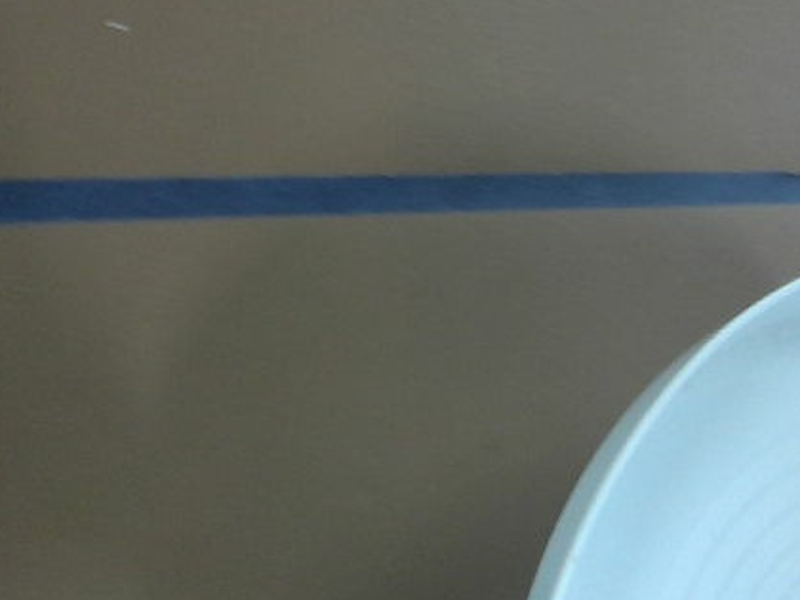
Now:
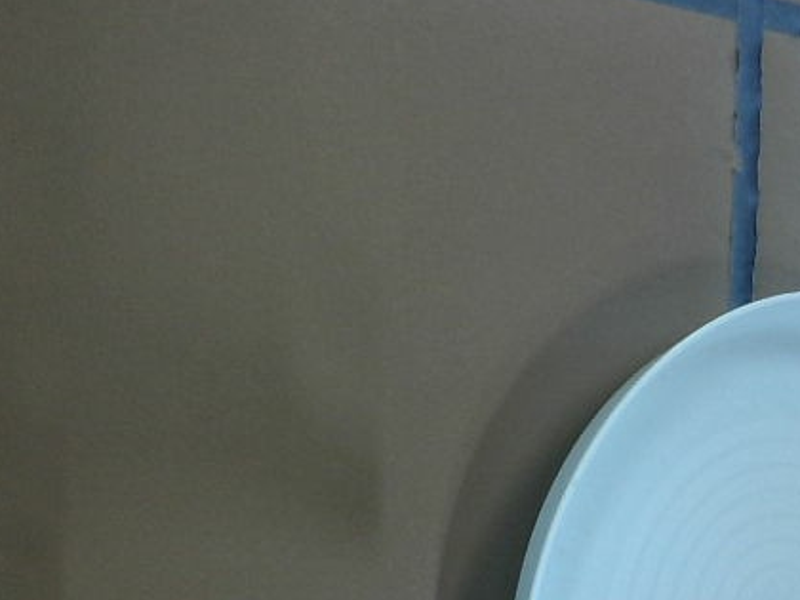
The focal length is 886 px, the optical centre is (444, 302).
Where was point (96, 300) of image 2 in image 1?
hidden
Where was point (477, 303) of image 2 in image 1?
out of view
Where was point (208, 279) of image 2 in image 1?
hidden
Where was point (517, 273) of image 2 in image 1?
out of view
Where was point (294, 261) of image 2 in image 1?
hidden
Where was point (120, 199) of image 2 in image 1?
hidden
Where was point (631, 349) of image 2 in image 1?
out of view
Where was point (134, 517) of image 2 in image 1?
out of view
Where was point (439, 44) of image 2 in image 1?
out of view
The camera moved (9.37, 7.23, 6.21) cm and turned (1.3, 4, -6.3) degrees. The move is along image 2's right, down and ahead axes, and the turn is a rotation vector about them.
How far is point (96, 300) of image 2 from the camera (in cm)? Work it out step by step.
Same point in image 1: hidden, so can't triangulate
Depth by eye ≈ 18.1 cm
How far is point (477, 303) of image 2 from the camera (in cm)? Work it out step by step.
Same point in image 1: out of view, so can't triangulate
Depth by eye ≈ 21.8 cm
